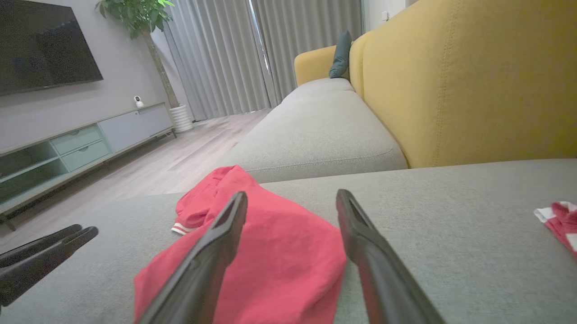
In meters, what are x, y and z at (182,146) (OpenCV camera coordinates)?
(-1.206, -0.382, 2.508)

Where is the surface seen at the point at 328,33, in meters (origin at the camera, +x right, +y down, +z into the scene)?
(0.559, -2.086, 3.109)

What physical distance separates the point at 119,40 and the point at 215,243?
3.698 metres

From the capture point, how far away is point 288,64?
3390mm

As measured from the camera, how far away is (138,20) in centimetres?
263.5

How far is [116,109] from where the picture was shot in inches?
100.40

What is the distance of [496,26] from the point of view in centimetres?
34.1

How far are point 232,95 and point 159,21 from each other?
1350 millimetres

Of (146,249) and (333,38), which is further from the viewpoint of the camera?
(333,38)

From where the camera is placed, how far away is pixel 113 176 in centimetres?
201.4

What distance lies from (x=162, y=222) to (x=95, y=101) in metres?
2.861

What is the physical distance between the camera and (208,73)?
361.0 centimetres

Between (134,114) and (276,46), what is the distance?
216.7 cm

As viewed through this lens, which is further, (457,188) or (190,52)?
(190,52)

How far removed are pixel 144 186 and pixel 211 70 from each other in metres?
2.687

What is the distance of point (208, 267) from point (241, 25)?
3944 millimetres

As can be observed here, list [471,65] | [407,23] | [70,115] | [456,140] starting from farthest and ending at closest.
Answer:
[70,115], [407,23], [456,140], [471,65]

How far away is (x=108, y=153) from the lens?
2.099 meters

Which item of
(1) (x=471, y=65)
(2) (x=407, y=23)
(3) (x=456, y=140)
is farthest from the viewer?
(2) (x=407, y=23)

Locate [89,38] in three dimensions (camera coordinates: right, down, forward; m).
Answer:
(-2.151, -1.528, 2.279)

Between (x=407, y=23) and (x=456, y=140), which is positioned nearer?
(x=456, y=140)

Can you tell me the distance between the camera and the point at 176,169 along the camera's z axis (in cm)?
182.8

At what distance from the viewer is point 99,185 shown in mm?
1880
